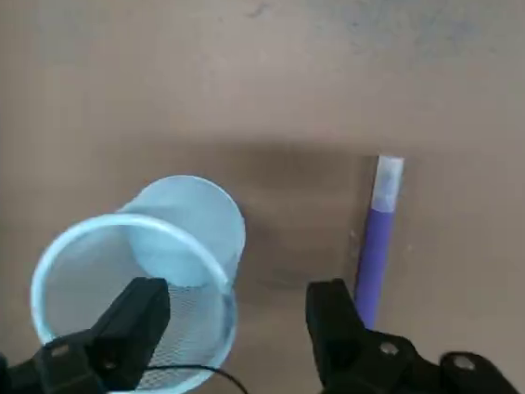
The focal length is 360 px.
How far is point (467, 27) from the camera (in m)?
0.217
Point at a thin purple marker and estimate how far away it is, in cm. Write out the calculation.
Location: (389, 170)
Edges: (365, 239), (388, 243)
Apparent span = √((388 - 365)² + (243 - 239)²) = 23 px
Real span ≈ 1.5 cm
Distance = focal length · real span / apparent span = 360 · 1.5 / 23 = 23.5 cm
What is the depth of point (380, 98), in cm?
22.7
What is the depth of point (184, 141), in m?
0.236
